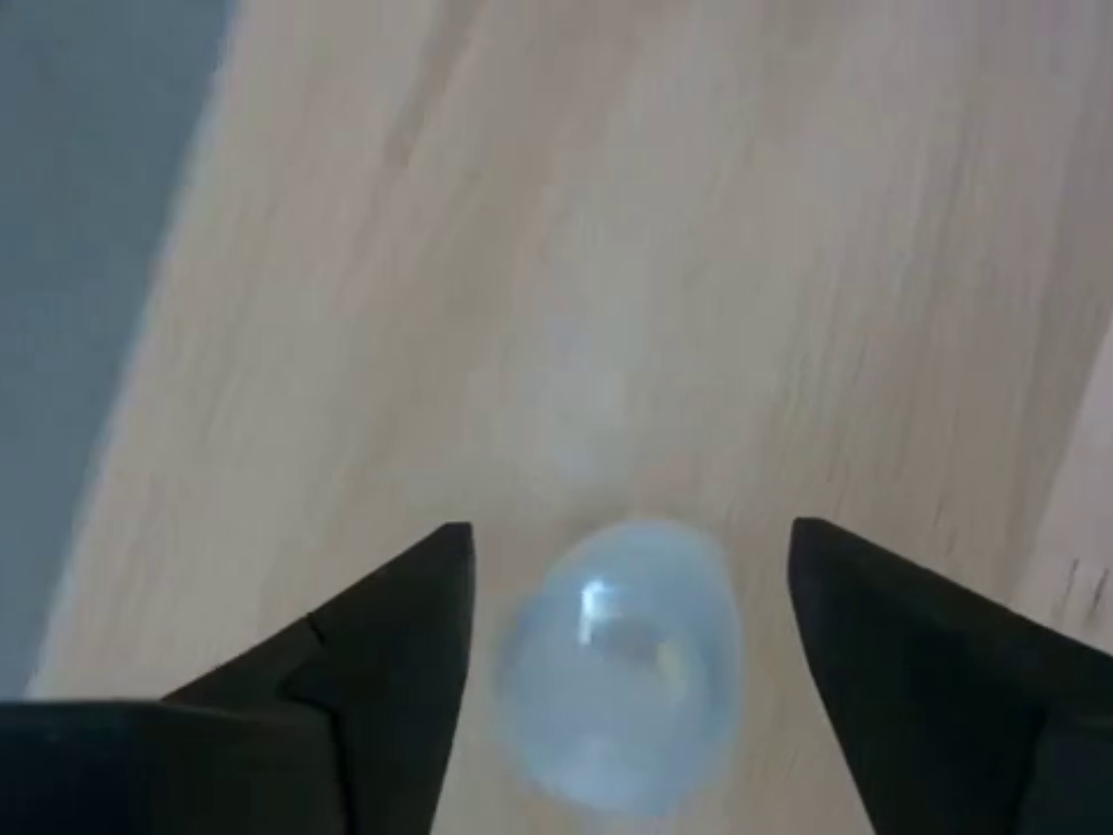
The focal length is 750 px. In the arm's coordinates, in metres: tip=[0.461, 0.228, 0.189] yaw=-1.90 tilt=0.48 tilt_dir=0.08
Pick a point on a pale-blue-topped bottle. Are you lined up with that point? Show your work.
Pale-blue-topped bottle: at (622, 664)
Spot straight below the gripper: (653, 540)
Gap right in the image ≈ -0.006 m
Gap up in the image ≈ -0.023 m
Image right, in the arm's axes = (cos(yaw), sin(yaw)) = (cos(-1.90), sin(-1.90)) = (-0.323, -0.946)
Image up, in the arm's axes = (-sin(yaw), cos(yaw)) = (0.946, -0.323)
Move = gap right × image right + gap up × image up = -0.006 × (-0.323, -0.946) + (-0.023) × (0.946, -0.323) = (-0.020, 0.013) m
Goal = tip + move = (0.461, 0.228) + (-0.020, 0.013) = (0.441, 0.241) m
Length of the move = √((-0.020)² + 0.013²) = 0.024 m
Lined up (within 0.02 m)? 0.024 ≥ 0.02, so no
